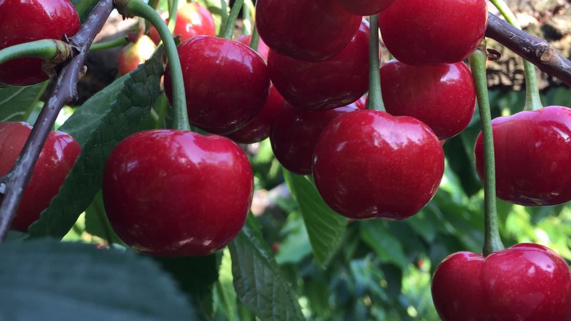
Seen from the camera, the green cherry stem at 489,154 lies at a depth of 7.5 in.
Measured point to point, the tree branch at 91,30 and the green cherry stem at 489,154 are 3.3 in apart.
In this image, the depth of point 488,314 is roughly 7.1 in.
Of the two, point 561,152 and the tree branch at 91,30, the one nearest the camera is the tree branch at 91,30.
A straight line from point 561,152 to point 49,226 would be 4.0 in long.
